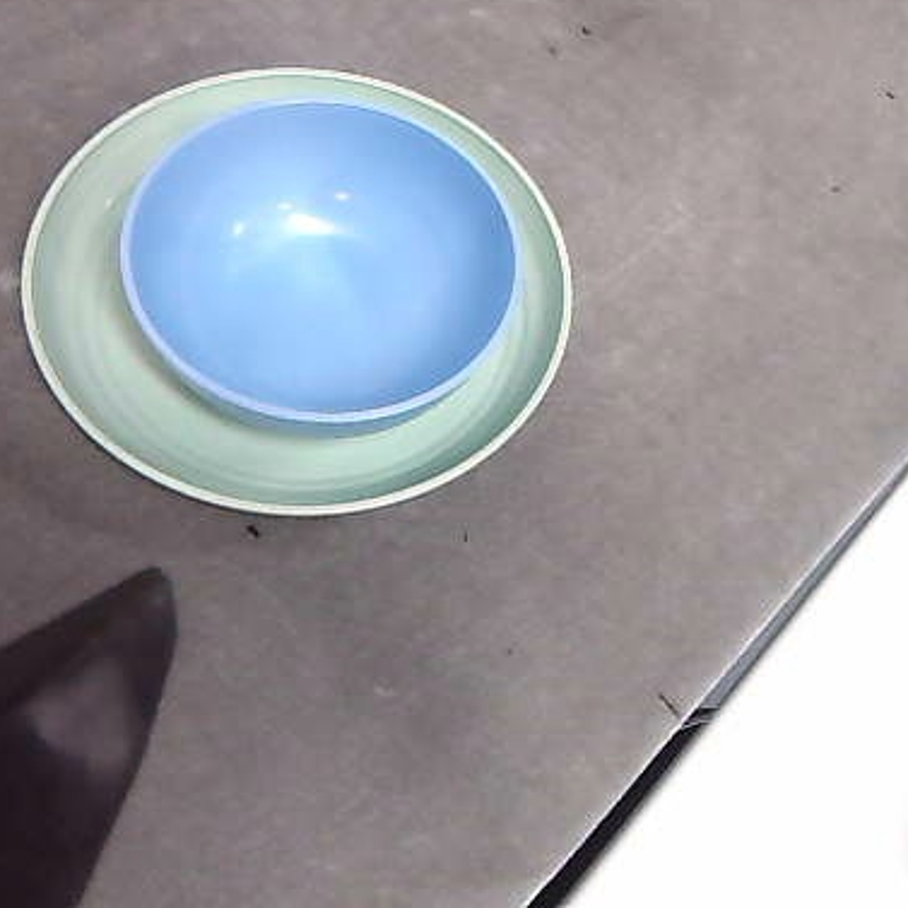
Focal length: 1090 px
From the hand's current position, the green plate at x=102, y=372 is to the left.
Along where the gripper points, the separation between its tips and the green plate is 25 cm.
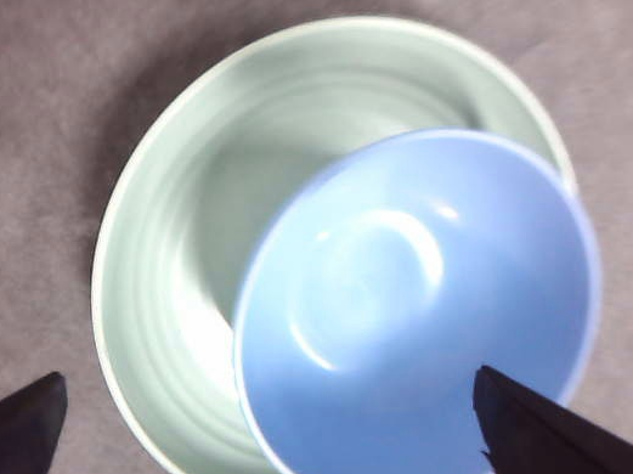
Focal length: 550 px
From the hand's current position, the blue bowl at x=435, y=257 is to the right.
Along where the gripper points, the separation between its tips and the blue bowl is 12 cm.
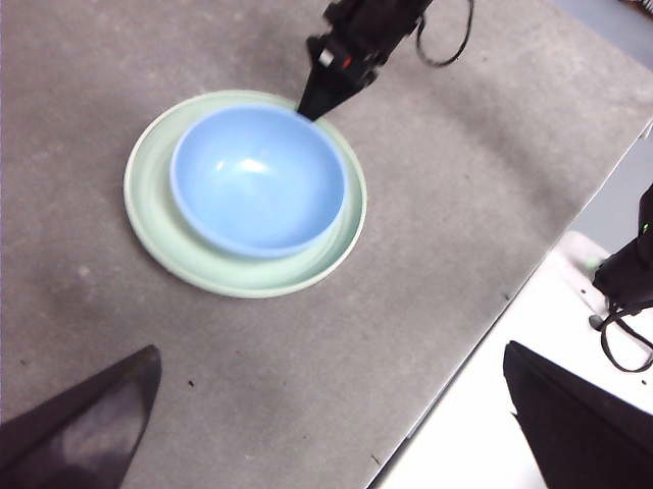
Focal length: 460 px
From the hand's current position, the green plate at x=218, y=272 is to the left.
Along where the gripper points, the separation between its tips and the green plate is 26 cm.
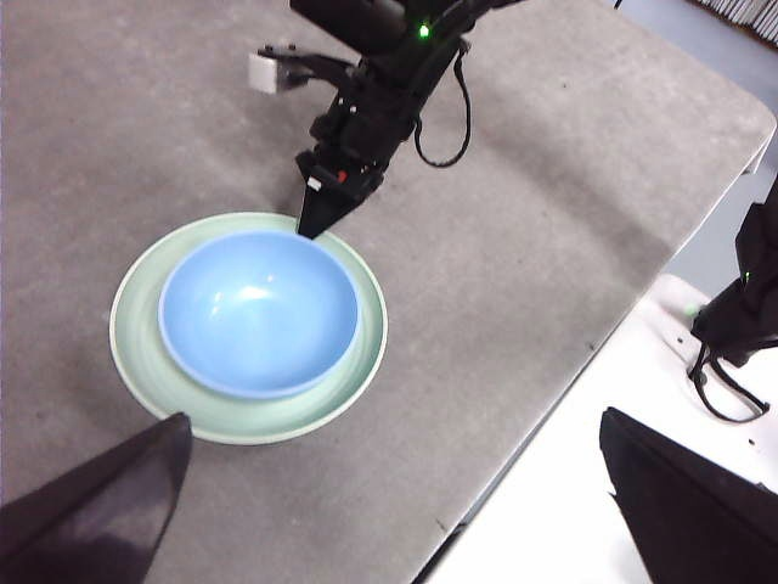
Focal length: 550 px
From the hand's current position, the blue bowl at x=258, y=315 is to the left.
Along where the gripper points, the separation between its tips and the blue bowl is 29 cm.
